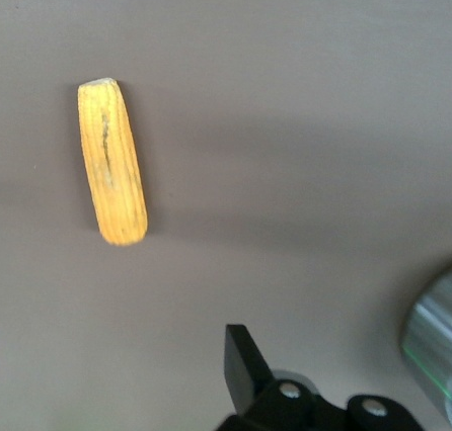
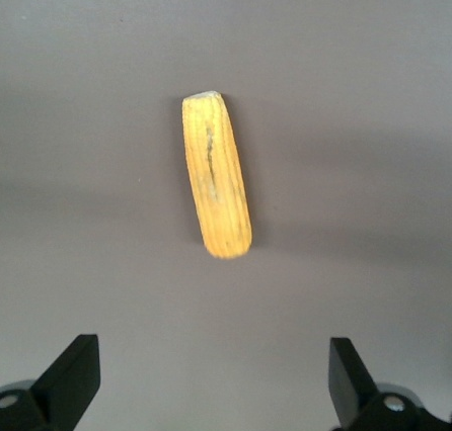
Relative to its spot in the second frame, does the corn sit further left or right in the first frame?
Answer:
Left.
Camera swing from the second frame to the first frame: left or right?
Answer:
Right.
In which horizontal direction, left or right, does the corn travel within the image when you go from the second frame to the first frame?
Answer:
Left.
